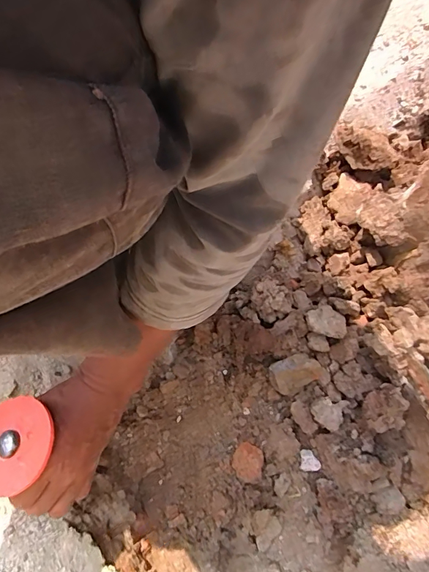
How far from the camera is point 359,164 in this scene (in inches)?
19.24

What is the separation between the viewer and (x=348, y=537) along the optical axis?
1.524 ft

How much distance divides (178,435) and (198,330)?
130 millimetres

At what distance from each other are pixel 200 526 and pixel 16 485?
0.754 ft

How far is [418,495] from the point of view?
0.470m

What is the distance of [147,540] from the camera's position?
442 mm

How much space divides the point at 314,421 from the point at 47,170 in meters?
0.458

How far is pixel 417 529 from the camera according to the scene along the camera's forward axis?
1.509 feet

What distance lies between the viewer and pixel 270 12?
13.2 centimetres

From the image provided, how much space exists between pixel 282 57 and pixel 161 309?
0.678 feet

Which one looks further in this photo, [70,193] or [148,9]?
[148,9]

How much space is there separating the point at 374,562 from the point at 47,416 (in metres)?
0.382

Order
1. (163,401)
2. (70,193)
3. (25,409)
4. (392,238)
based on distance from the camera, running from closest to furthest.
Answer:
(70,193)
(25,409)
(392,238)
(163,401)

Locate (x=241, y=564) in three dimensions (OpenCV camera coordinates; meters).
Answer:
(0.029, 0.298, 0.437)

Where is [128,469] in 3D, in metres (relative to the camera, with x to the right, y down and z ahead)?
(-0.100, 0.213, 0.473)

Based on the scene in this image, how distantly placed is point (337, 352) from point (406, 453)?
14.6 cm

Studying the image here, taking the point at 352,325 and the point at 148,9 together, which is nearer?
the point at 148,9

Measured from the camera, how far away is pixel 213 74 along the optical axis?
166 mm

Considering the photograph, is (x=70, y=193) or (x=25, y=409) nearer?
(x=70, y=193)

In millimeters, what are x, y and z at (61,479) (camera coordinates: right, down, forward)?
(-131, 165, 347)

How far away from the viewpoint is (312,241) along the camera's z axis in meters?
0.508

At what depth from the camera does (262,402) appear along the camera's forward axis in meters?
0.527

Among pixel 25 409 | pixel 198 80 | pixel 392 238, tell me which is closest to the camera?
pixel 198 80
